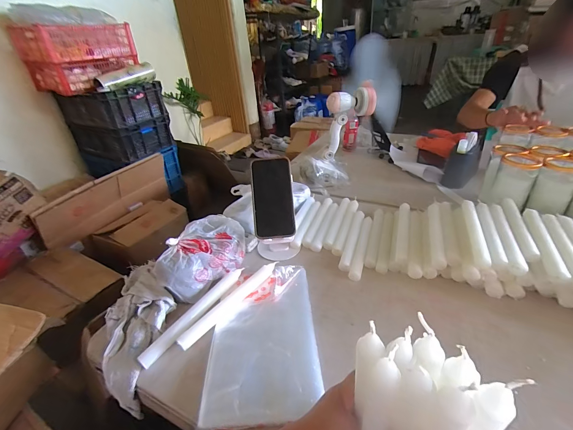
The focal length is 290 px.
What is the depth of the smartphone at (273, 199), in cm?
56.3
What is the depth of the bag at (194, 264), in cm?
55.0
